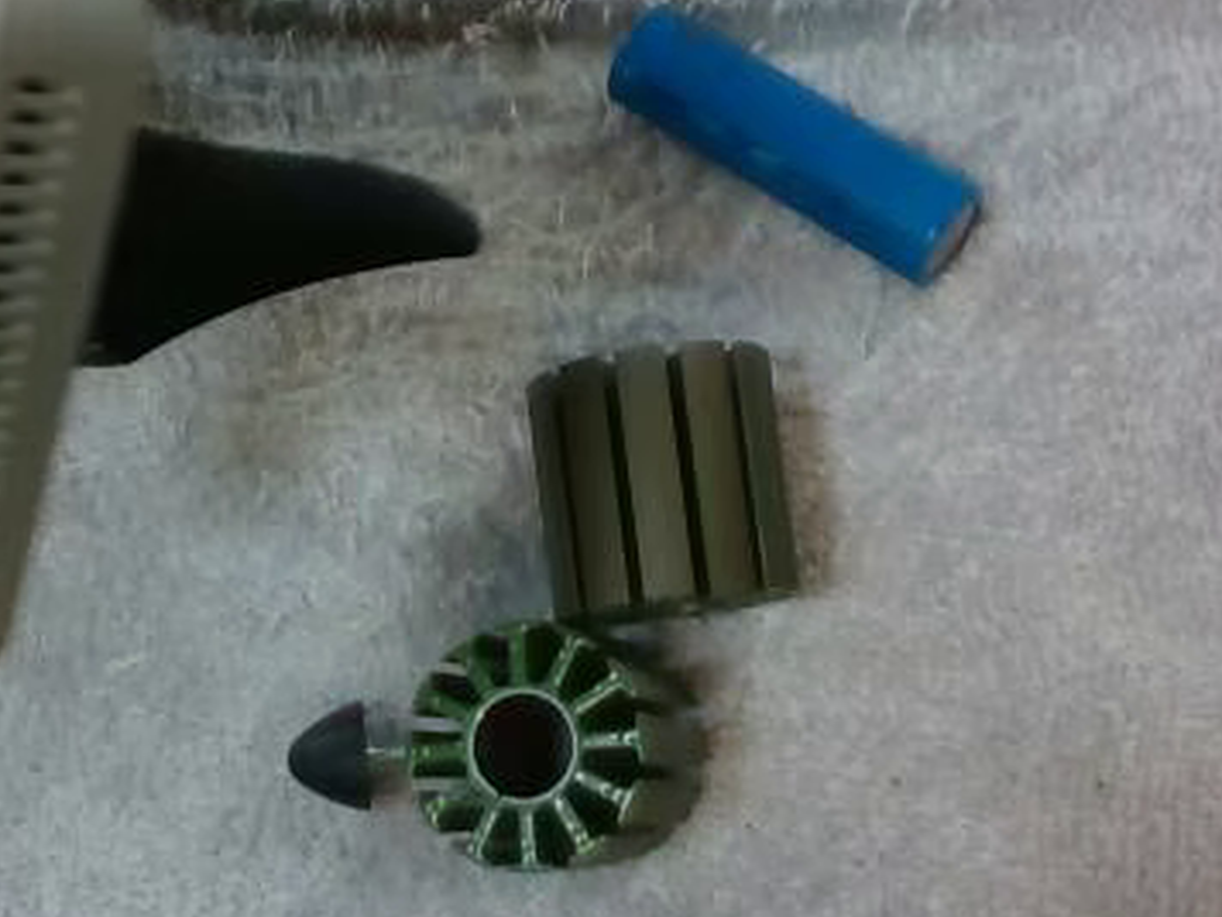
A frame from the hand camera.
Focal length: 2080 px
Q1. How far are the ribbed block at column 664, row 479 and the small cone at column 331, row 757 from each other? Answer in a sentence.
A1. The real-world distance between the ribbed block and the small cone is approximately 8.3 centimetres.

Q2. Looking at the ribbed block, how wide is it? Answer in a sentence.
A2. To fit around the ribbed block, the fingers should spread 3.8 centimetres.

